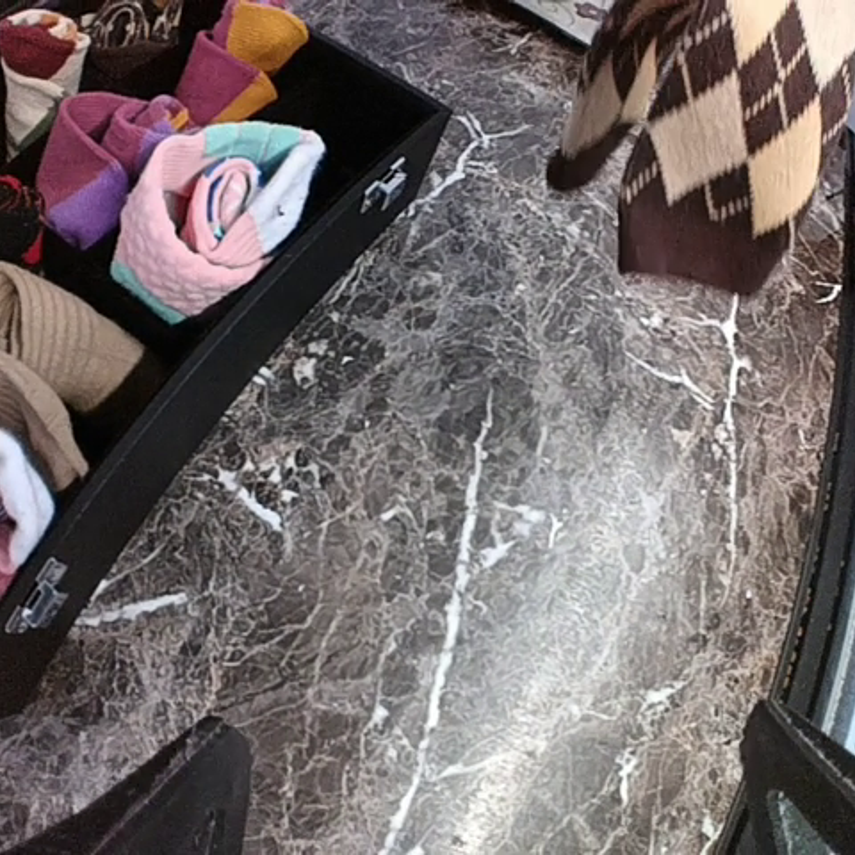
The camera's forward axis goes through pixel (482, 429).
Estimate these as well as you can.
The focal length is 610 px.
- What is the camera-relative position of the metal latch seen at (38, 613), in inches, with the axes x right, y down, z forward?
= (-6.0, 2.5, 6.4)
